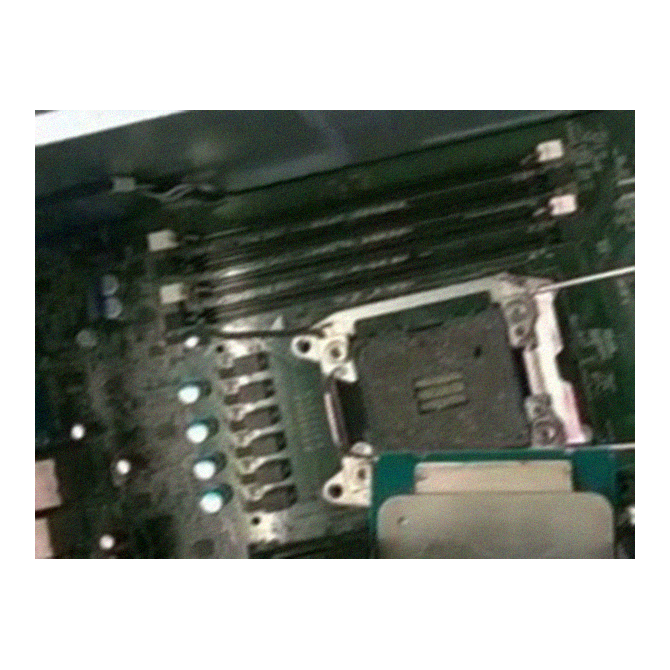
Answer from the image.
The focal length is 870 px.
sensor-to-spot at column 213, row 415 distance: 34.2 centimetres
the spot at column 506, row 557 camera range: 15.7 centimetres
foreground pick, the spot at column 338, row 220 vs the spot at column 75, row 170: the spot at column 75, row 170
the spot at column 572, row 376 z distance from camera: 32.3 centimetres
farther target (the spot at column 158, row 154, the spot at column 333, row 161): the spot at column 333, row 161
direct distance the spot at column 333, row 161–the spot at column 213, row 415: 10.6 centimetres
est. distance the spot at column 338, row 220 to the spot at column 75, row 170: 9.9 centimetres
